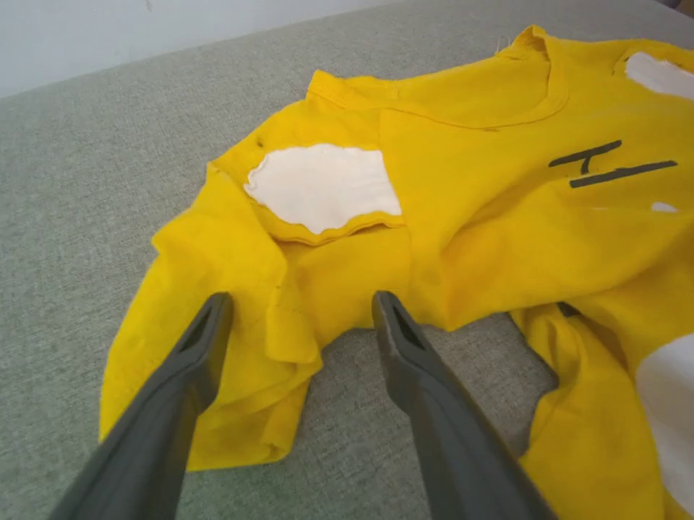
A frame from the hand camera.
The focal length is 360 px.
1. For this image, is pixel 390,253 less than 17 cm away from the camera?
Yes
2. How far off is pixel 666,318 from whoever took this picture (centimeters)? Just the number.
11.5
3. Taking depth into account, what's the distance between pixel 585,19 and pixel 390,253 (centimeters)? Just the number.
39.3
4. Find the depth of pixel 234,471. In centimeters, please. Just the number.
10.3
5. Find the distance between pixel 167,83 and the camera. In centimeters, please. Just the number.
22.4
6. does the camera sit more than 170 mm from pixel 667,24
Yes
